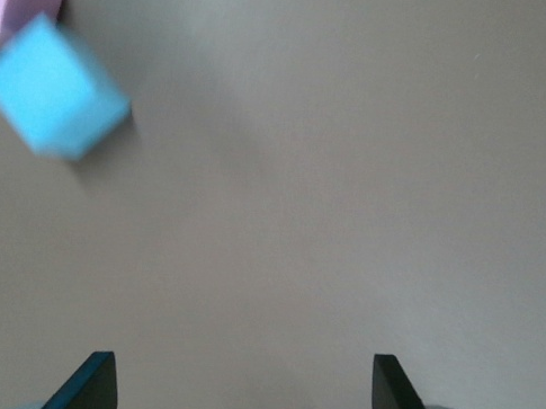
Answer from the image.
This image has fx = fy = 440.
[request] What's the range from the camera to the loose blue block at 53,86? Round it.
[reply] Along the camera's viewing axis, the loose blue block at 53,86 is 29 cm out.
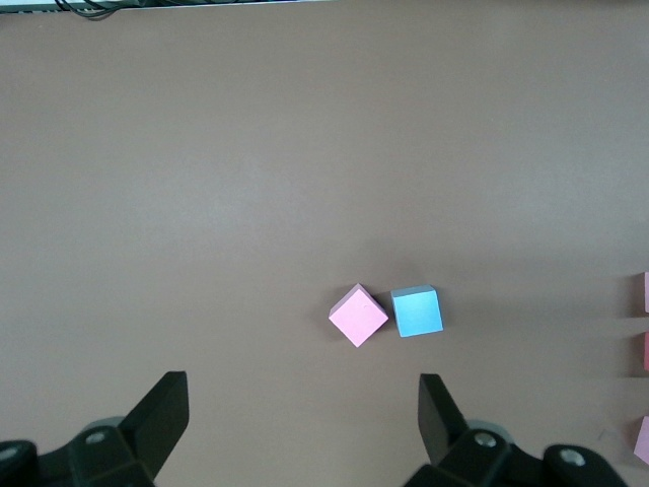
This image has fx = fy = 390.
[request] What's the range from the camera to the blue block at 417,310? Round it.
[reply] Along the camera's viewing axis, the blue block at 417,310 is 56 cm out.
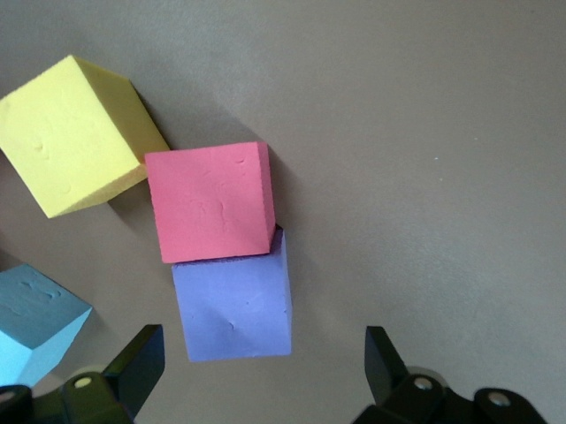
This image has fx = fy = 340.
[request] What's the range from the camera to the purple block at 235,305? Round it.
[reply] Along the camera's viewing axis, the purple block at 235,305 is 19 cm out.
